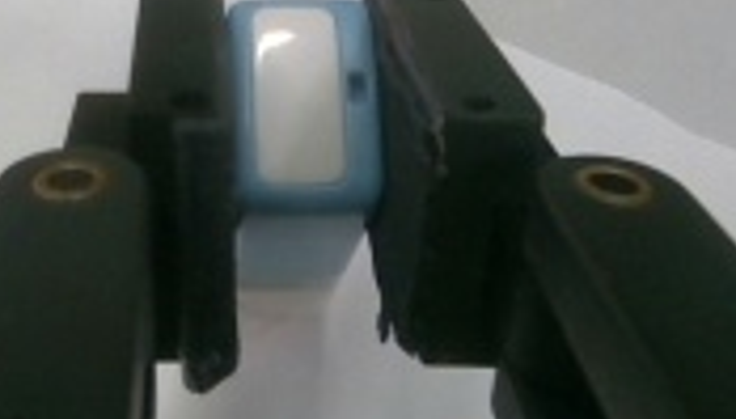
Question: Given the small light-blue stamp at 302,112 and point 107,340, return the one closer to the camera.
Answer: point 107,340

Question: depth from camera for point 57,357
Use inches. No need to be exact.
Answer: 2

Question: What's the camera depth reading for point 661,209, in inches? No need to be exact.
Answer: 3

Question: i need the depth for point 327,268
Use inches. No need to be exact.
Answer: 5

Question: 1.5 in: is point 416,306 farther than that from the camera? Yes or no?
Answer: Yes.

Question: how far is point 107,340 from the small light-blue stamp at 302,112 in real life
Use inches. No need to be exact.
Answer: 2

